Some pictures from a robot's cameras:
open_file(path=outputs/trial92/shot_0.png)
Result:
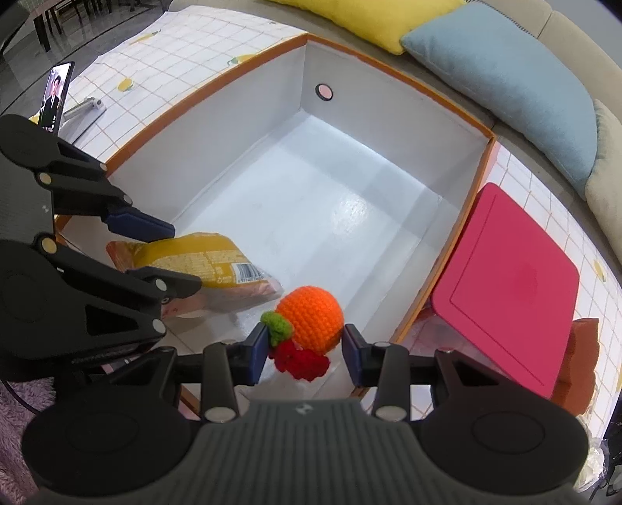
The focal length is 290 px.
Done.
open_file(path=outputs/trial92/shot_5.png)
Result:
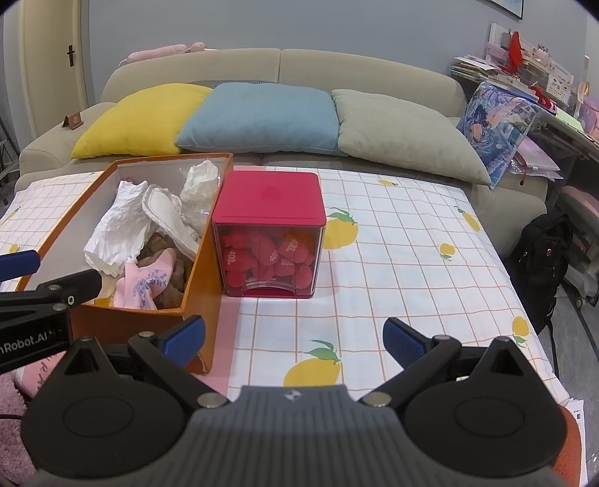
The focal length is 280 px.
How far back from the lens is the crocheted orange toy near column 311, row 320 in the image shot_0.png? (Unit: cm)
13.9 centimeters
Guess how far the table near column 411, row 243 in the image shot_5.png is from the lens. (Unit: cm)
46.3 centimeters
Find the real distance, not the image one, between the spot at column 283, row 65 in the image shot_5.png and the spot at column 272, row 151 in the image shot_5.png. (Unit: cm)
75.4 centimeters
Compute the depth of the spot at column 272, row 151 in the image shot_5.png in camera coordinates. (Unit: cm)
69.4 centimeters
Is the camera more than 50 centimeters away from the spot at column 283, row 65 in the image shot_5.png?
yes
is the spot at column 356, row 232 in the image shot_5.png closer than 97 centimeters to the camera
yes
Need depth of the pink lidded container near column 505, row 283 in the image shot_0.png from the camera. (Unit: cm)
15.2 centimeters
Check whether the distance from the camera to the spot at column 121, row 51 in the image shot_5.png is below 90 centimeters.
no
